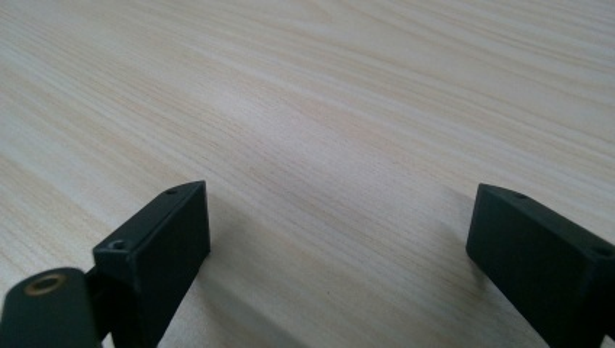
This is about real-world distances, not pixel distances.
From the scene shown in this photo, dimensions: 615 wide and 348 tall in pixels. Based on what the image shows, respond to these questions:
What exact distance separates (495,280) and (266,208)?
7.0 cm

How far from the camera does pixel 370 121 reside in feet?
0.416

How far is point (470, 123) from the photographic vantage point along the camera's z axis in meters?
0.127

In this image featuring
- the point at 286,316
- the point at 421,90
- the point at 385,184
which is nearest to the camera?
the point at 286,316

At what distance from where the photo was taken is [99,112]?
0.128 meters

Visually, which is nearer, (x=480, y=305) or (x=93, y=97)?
(x=480, y=305)

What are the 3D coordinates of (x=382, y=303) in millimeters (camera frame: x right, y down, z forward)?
(23, 39, 94)

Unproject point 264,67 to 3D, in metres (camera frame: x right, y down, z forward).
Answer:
(-0.019, -0.048, 0.141)

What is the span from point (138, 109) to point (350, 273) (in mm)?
105

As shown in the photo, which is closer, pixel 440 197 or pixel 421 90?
pixel 440 197

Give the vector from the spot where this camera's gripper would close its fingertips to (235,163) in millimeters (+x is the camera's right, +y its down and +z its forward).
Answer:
(-35, -10, 4)

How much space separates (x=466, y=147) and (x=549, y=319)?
0.235ft

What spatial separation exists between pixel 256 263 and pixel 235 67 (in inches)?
3.45

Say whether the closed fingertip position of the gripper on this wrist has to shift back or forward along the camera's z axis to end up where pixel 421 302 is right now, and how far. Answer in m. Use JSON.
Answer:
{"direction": "back", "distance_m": 0.018}

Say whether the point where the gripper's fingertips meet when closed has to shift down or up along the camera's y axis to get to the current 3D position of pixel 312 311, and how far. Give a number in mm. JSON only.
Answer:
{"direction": "down", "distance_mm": 34}

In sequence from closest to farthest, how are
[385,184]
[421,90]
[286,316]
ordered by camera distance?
[286,316], [385,184], [421,90]

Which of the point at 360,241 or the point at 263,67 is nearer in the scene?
the point at 360,241

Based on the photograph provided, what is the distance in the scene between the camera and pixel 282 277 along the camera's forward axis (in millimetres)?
97

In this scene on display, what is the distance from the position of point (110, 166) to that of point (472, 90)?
14.9cm

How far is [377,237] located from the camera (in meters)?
0.104

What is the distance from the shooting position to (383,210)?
0.356 feet

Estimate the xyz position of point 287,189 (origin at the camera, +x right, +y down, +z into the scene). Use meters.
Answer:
(-0.007, 0.005, 0.112)

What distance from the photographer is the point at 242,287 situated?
9.6 cm

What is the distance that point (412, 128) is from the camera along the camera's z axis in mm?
125

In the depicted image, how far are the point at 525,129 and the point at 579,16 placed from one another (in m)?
0.087

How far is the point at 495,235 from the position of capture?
0.078 m

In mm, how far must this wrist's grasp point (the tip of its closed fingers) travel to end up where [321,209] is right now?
8
